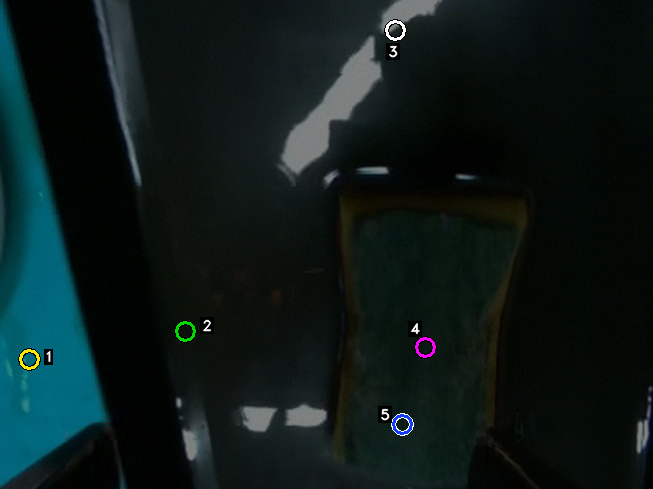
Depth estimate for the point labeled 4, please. 177mm
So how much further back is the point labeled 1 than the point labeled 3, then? 60mm
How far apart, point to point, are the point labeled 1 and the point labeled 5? 158mm
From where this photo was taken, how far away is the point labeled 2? 215mm
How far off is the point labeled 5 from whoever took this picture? 185mm
